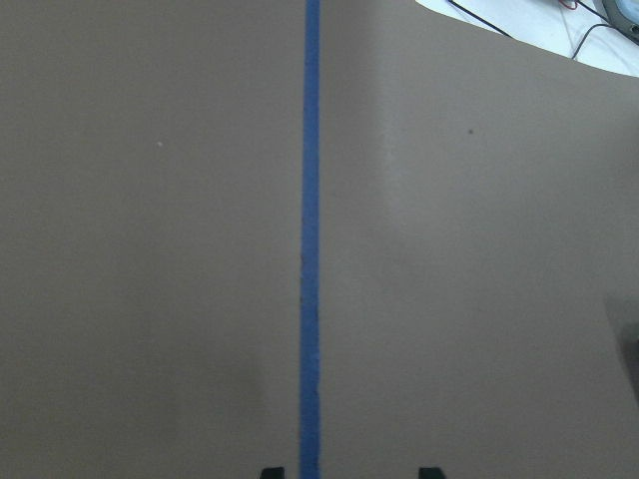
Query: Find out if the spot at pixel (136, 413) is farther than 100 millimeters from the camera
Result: yes
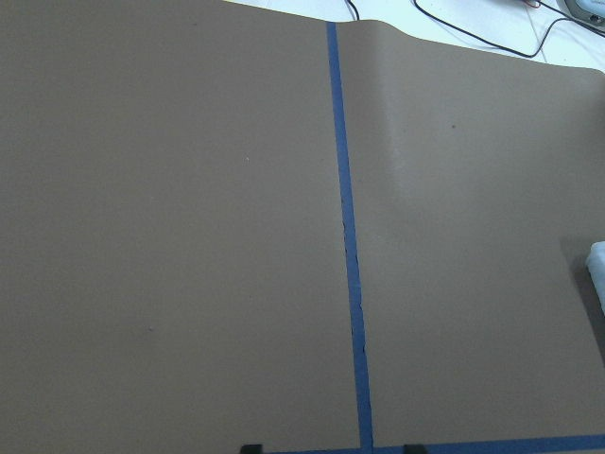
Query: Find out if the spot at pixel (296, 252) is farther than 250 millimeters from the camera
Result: yes
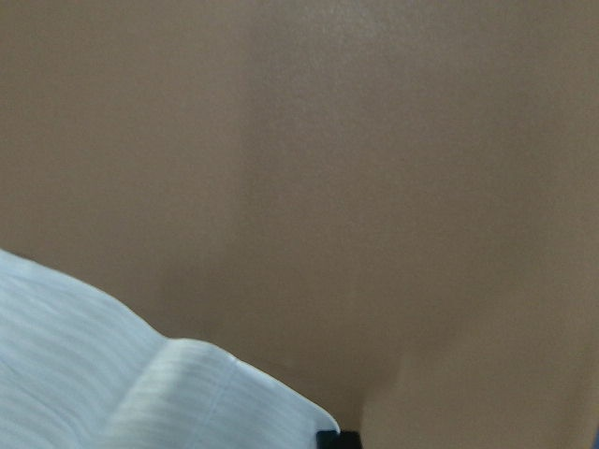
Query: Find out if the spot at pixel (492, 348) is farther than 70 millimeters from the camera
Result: yes
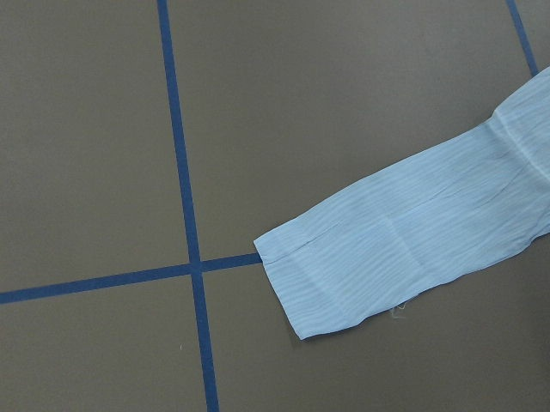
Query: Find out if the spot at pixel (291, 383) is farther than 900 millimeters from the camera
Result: no
